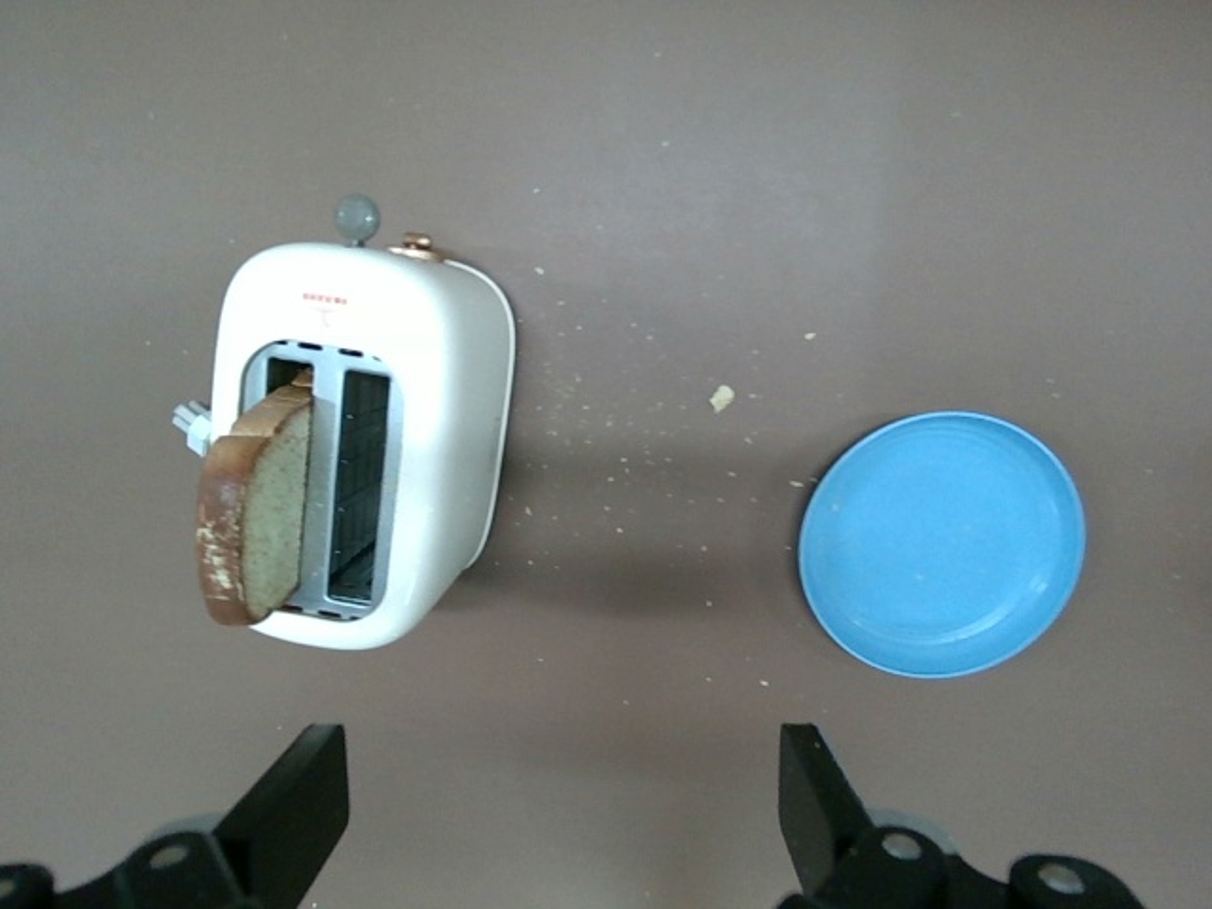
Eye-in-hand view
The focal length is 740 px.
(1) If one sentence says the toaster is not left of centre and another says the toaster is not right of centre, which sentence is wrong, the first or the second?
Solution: The first
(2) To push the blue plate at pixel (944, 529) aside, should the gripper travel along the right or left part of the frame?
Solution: Right
